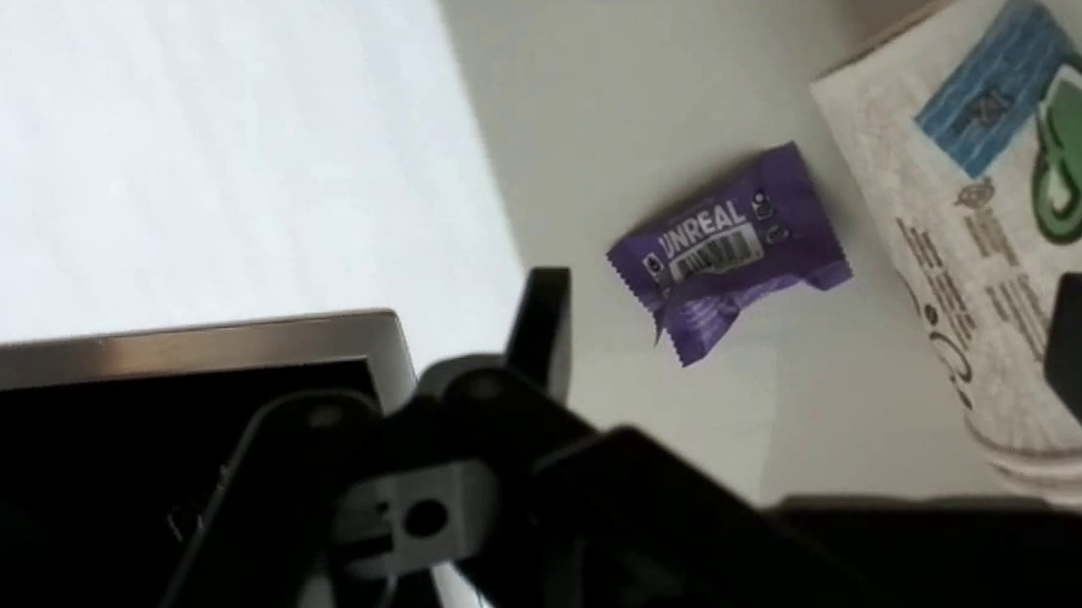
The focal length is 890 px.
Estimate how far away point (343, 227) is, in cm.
32.2
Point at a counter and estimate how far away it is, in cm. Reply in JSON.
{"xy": [609, 51], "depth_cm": 28.4}
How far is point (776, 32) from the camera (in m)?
0.27
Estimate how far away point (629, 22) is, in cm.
28.0
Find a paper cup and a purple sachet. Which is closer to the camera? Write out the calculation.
Paper cup: pixel (1024, 219), depth ≈ 20.9 cm
Purple sachet: pixel (735, 251), depth ≈ 28.7 cm
Depths: 20.9 < 28.7
Closer to the camera: paper cup
